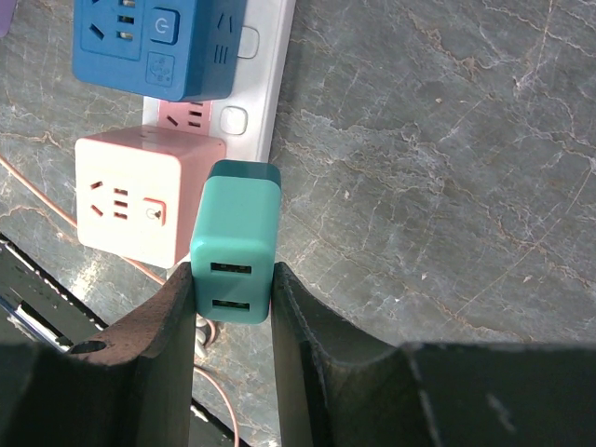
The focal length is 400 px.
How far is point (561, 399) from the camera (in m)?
0.031
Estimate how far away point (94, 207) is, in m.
0.207
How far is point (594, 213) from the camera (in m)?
0.221
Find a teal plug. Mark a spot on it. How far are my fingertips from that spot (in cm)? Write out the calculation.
Where the fingertips would meet: pixel (234, 270), depth ~ 15.0 cm
Teal plug: pixel (234, 237), depth ~ 11.8 cm
Forward = object depth - fingertip depth = 11.8 - 15.0 = -3.2 cm
Right of the fingertips ~ 0.0 cm
Down from the fingertips ~ -1.3 cm
Distance = sqrt(forward**2 + right**2 + down**2) = sqrt((-3.2)**2 + 0.0**2 + (-1.3)**2) = 3.5 cm
